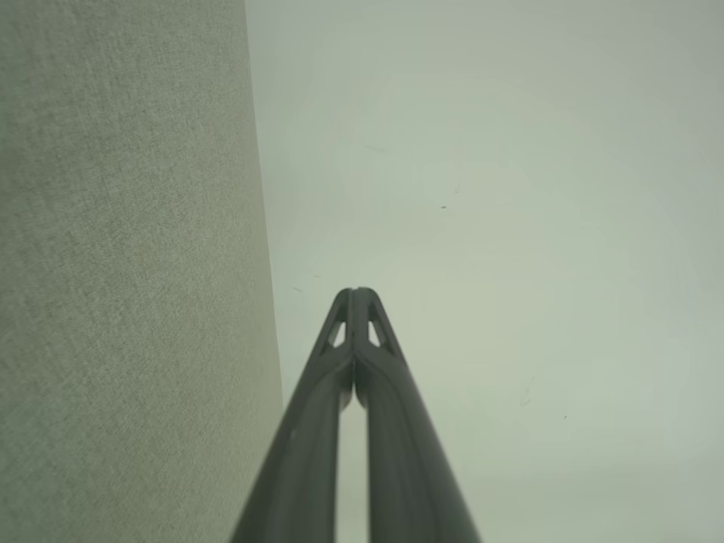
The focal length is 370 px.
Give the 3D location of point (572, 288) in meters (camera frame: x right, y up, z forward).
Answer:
(0.335, -0.027, 0.594)

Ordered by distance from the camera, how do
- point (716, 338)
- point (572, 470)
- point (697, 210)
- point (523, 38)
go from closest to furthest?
point (523, 38) < point (697, 210) < point (716, 338) < point (572, 470)

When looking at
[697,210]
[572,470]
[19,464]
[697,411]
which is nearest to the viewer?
[19,464]

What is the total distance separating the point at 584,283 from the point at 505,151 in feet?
0.83

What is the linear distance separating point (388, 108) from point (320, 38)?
0.405 feet

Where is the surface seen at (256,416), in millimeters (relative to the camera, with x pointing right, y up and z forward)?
(-94, -130, 325)

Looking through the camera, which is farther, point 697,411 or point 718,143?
point 697,411

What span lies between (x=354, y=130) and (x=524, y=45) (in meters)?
0.24

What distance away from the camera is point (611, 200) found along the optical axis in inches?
20.64

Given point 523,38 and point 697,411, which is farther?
point 697,411

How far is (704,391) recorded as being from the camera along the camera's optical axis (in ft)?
2.17

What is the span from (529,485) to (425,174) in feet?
2.38

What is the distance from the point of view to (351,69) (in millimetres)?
473

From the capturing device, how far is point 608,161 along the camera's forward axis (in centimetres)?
49.9

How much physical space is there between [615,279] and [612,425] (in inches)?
13.16

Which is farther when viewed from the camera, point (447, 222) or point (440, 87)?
point (447, 222)

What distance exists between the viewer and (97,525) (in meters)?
0.15

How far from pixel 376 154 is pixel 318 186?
10.2 centimetres

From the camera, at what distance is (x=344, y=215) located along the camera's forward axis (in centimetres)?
58.2

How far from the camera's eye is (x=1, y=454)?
0.349ft

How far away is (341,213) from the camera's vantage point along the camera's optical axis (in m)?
0.58

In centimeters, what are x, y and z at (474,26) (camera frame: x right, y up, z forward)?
(13.8, 30.1, 44.0)

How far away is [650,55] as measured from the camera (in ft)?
1.42
